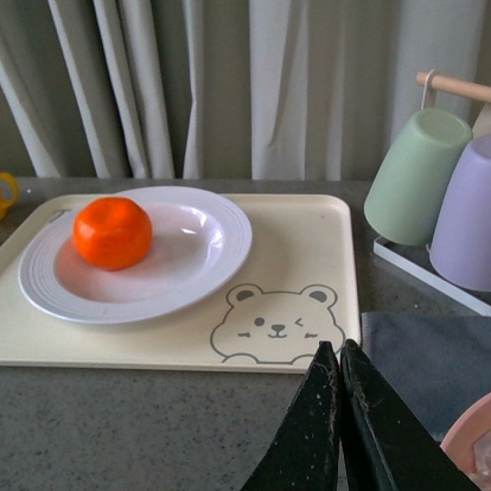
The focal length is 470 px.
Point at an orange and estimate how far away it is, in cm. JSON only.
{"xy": [112, 228], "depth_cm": 44.5}
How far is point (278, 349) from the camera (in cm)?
39.1
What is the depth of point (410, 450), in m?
0.07
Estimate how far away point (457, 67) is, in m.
0.51
